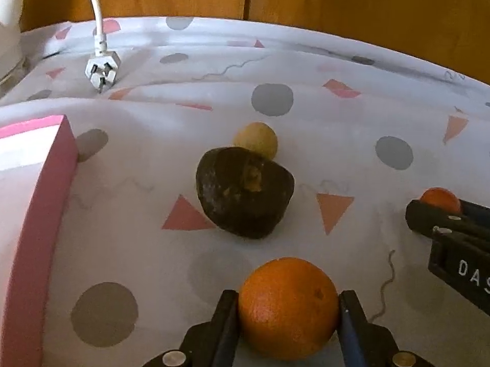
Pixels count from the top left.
Does the dark brown avocado surpass 3 centimetres in width? True or false?
Answer:
true
Straight-line distance, the small tan round fruit at (x=257, y=139) to the dark brown avocado at (x=245, y=198)?
Answer:
approx 5.3 centimetres
Compute the depth of the small tan round fruit in camera coordinates.
Answer:
Maybe 17.9 centimetres.
Could you estimate how far the pink-rimmed box is from the camera?
Answer:
I'd say 10.2 centimetres.
Depth to the orange, please.
Answer:
9.7 centimetres, roughly.
